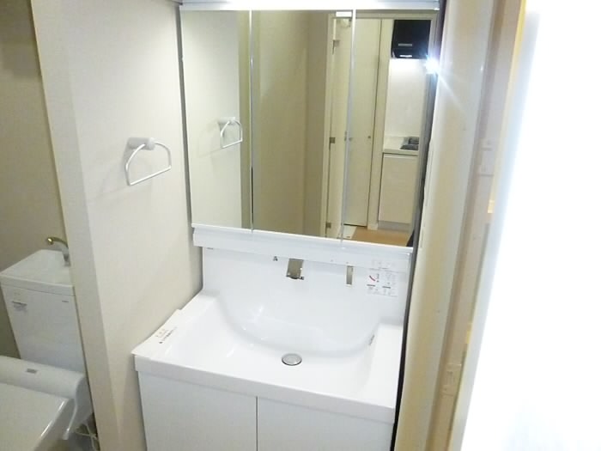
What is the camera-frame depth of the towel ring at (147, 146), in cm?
117.2
